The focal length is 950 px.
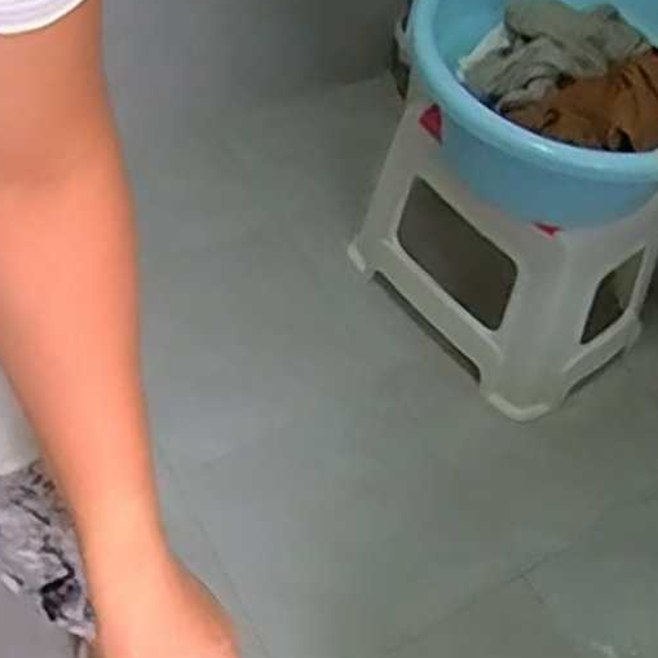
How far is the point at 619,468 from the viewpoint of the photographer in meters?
1.184

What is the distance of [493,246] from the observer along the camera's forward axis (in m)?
1.092

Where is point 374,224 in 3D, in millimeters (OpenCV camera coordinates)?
(61, -141, 1271)

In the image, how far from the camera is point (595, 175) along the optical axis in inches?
34.94

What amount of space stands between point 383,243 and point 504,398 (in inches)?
10.26

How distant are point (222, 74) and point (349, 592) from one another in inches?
28.85

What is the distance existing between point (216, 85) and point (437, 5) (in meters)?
0.463

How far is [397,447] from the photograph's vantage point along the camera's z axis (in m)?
1.186

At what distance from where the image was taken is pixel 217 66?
1.330 meters

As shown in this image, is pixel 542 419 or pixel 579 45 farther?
pixel 542 419

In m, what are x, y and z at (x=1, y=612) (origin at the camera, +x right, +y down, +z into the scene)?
(-0.361, 0.313, 1.064)

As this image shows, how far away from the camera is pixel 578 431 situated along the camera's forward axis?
3.966ft

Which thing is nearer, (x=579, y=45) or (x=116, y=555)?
(x=116, y=555)

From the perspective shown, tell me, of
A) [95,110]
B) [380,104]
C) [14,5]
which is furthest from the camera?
[380,104]

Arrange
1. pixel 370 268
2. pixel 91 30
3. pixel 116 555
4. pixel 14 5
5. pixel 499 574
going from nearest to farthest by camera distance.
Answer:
1. pixel 14 5
2. pixel 91 30
3. pixel 116 555
4. pixel 499 574
5. pixel 370 268

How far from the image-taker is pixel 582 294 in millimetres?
1086

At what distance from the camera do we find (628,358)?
1.240m

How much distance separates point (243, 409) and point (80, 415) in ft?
2.529

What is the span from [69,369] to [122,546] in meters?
0.094

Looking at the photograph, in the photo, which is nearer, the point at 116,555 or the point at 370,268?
the point at 116,555

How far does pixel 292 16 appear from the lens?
5.227 ft

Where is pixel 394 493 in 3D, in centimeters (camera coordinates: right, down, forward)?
(8.1, 20.1, 115.4)

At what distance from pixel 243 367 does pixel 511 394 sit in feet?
1.138
